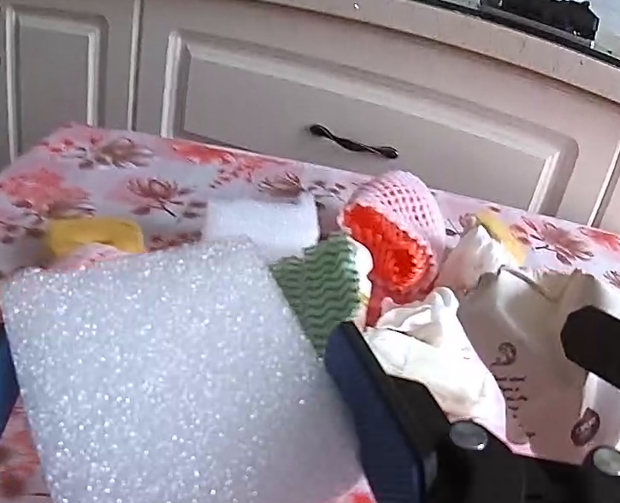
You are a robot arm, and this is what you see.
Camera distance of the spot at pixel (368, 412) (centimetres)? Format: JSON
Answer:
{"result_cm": 9.9}
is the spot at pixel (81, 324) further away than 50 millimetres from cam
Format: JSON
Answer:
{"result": true}
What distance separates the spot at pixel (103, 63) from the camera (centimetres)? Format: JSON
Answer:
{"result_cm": 79.0}
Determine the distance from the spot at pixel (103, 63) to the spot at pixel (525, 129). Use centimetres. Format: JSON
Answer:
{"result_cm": 66.3}
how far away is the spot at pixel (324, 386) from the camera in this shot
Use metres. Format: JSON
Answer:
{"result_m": 0.111}
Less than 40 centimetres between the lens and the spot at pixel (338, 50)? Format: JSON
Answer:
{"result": false}
